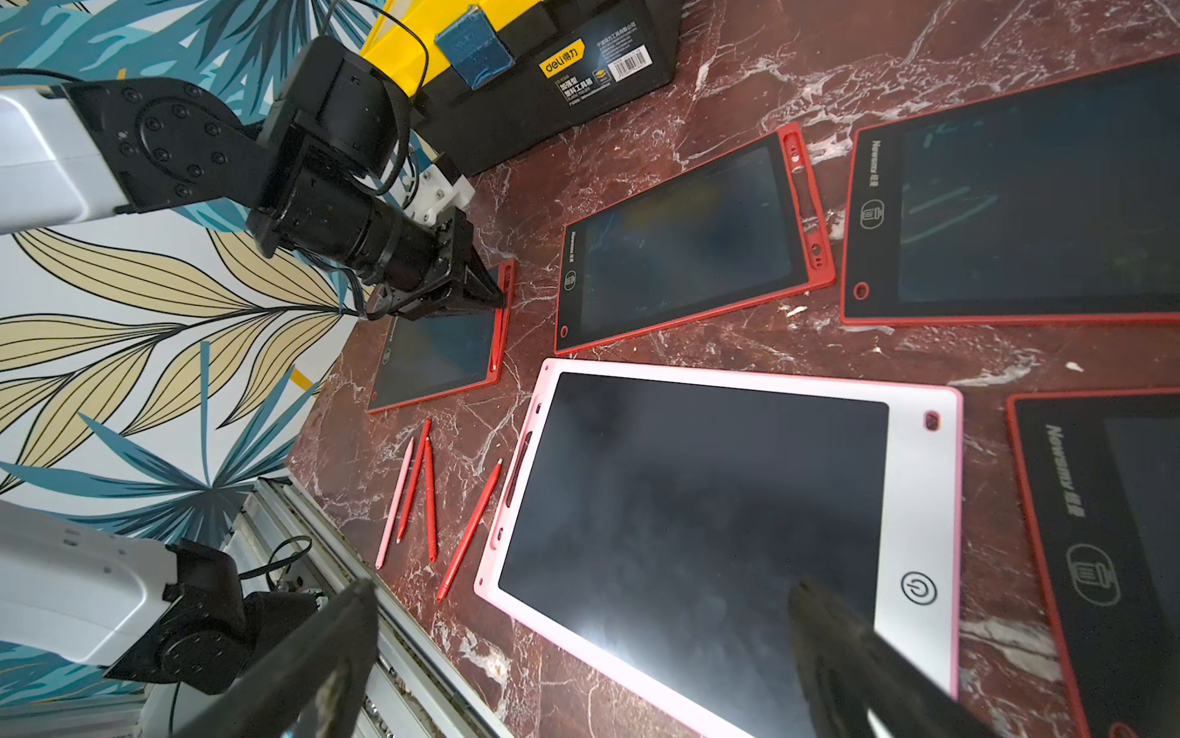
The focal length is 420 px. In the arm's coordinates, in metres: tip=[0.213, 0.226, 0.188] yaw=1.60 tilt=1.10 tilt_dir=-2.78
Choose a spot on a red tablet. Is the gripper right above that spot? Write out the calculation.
Red tablet: pixel (707, 247)
Where the gripper would land: (754, 617)
Gap right in the image ≈ 0.014 m (measured in the arm's xy plane; from this camera angle, the point appears left of the landing spot)
Gap up in the image ≈ 0.238 m
Image right, in the arm's axes = (cos(yaw), sin(yaw)) = (cos(1.60), sin(1.60)) = (-0.029, 1.000)
Image up, in the arm's axes = (-sin(yaw), cos(yaw)) = (-1.000, -0.029)
Move = gap right · image right + gap up · image up = 0.014 · (-0.029, 1.000) + 0.238 · (-1.000, -0.029) = (-0.238, 0.007) m
Goal = tip + move = (0.213, 0.226) + (-0.238, 0.007) = (-0.025, 0.233) m
Length of the move = √((-0.238)² + 0.007²) = 0.238 m
Lined up (within 0.02 m)? 0.238 ≥ 0.02, so no
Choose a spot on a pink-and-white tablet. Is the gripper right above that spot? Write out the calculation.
Pink-and-white tablet: pixel (694, 488)
Where the gripper would land: (754, 617)
Gap right in the image ≈ -0.022 m
Gap up in the image ≈ 0.067 m
Image right, in the arm's axes = (cos(yaw), sin(yaw)) = (cos(1.60), sin(1.60)) = (-0.029, 1.000)
Image up, in the arm's axes = (-sin(yaw), cos(yaw)) = (-1.000, -0.029)
Move = gap right · image right + gap up · image up = -0.022 · (-0.029, 1.000) + 0.067 · (-1.000, -0.029) = (-0.066, -0.024) m
Goal = tip + move = (0.213, 0.226) + (-0.066, -0.024) = (0.147, 0.202) m
Length of the move = √((-0.066)² + (-0.024)²) = 0.070 m
Lined up (within 0.02 m)? 0.070 ≥ 0.02, so no
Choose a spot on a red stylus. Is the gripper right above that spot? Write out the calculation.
Red stylus: pixel (489, 488)
Where the gripper would land: (754, 617)
Gap right in the image ≈ -0.201 m
Gap up in the image ≈ 0.092 m
Image right, in the arm's axes = (cos(yaw), sin(yaw)) = (cos(1.60), sin(1.60)) = (-0.029, 1.000)
Image up, in the arm's axes = (-sin(yaw), cos(yaw)) = (-1.000, -0.029)
Move = gap right · image right + gap up · image up = -0.201 · (-0.029, 1.000) + 0.092 · (-1.000, -0.029) = (-0.086, -0.204) m
Goal = tip + move = (0.213, 0.226) + (-0.086, -0.204) = (0.127, 0.022) m
Length of the move = √((-0.086)² + (-0.204)²) = 0.221 m
Lined up (within 0.02 m)? 0.221 ≥ 0.02, so no
